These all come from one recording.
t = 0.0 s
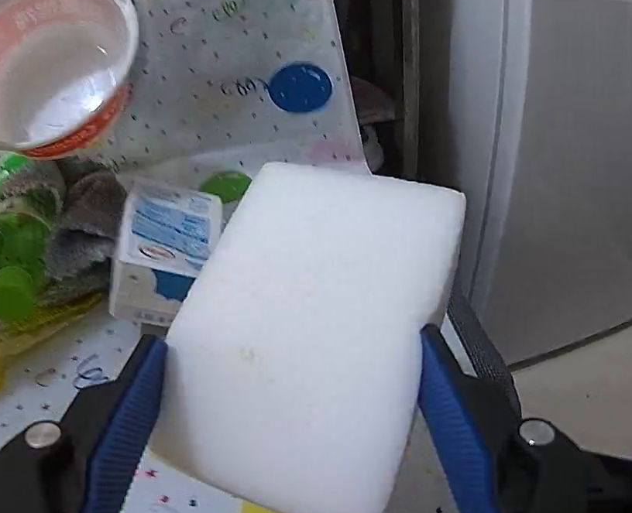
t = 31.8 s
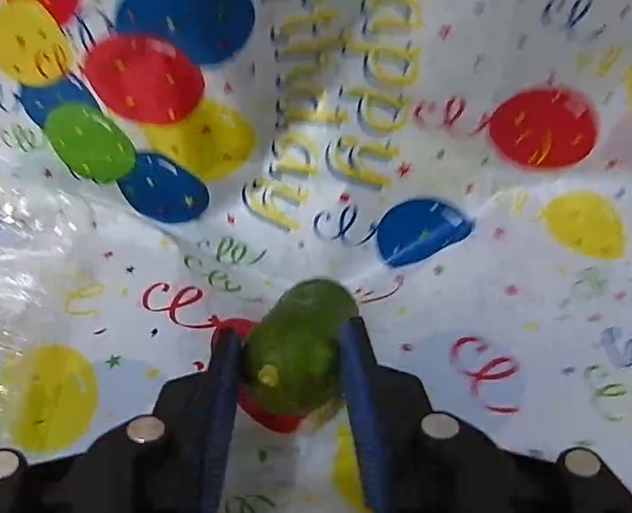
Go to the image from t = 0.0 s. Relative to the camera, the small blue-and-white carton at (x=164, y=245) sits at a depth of 27 cm.
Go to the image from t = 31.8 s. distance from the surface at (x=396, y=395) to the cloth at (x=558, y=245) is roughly 14 cm
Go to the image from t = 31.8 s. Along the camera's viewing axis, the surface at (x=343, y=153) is 20 cm out.
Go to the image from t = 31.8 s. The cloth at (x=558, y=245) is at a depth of 19 cm.
